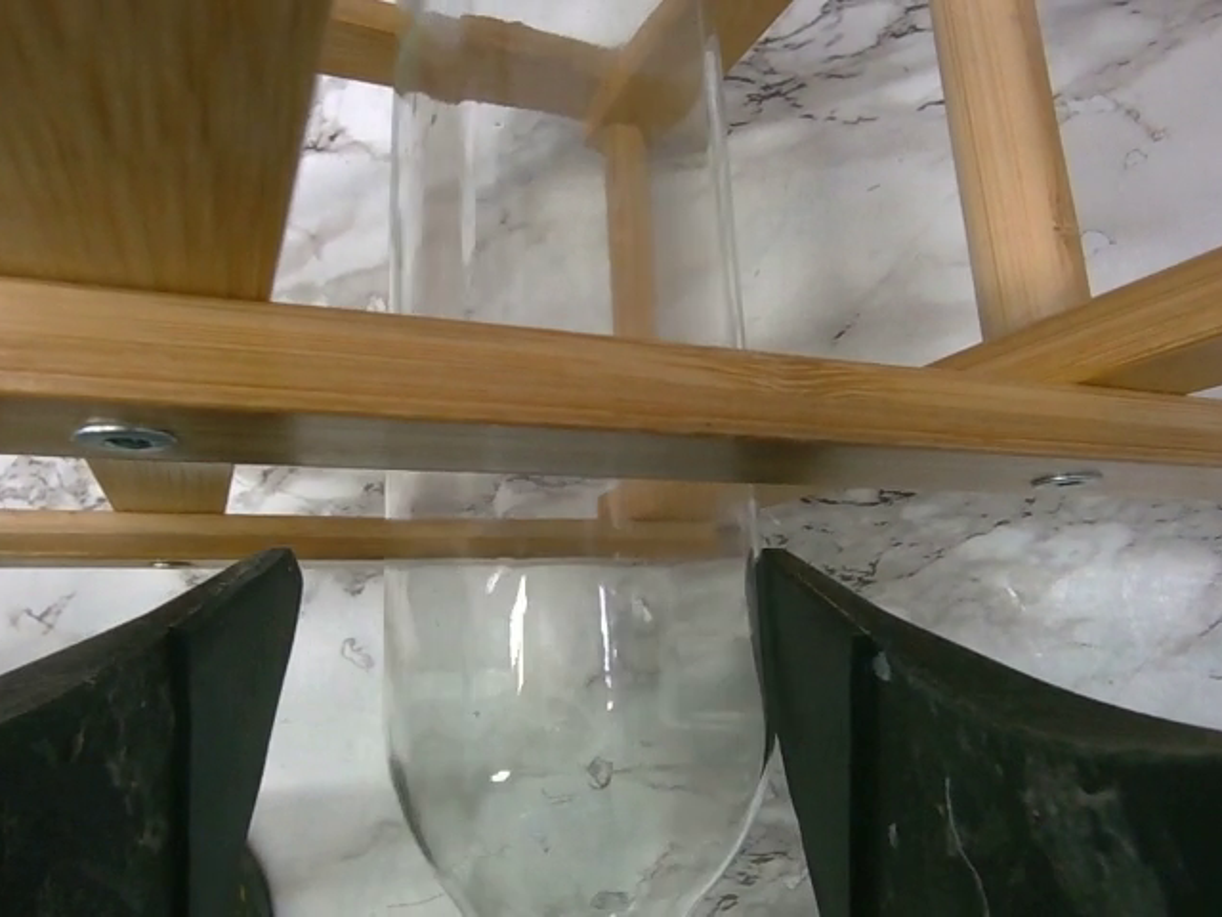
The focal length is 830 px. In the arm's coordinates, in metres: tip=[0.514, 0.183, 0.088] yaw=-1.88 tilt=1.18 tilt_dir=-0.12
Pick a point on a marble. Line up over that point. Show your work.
Marble: at (1173, 606)
Where the gripper would land: (526, 569)
Error right in the picture: about 0.110 m
Error up in the picture: about -0.007 m
Picture right, in the arm's axes = (cos(yaw), sin(yaw)) = (cos(-1.88), sin(-1.88)) = (-0.304, -0.953)
Picture up, in the arm's axes = (-sin(yaw), cos(yaw)) = (0.953, -0.304)
Move = error right * picture right + error up * picture up = 0.110 * (-0.304, -0.953) + (-0.007) * (0.953, -0.304) = (-0.040, -0.103) m
Target = tip + move = (0.514, 0.183) + (-0.040, -0.103) = (0.474, 0.080) m
Distance to move = sqrt((-0.040)^2 + (-0.103)^2) = 0.110 m
Lined up to begin with (within 0.02 m)? 0.110 >= 0.02, so no
